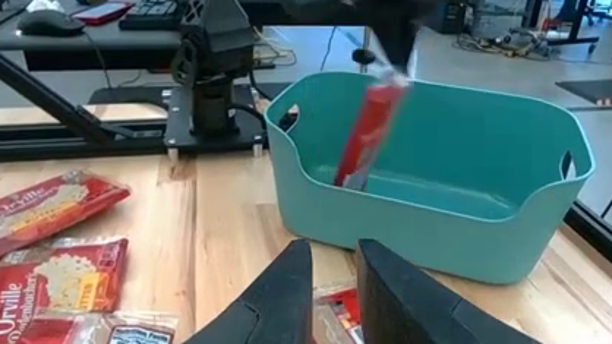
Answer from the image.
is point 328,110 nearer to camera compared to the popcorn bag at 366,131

No

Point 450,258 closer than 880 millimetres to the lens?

Yes

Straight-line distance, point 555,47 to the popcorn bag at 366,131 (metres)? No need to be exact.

Around 4.35 metres

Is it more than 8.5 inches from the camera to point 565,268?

Yes

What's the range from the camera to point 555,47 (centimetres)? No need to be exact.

Around 411 centimetres

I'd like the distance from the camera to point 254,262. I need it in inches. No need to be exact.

Around 17 inches

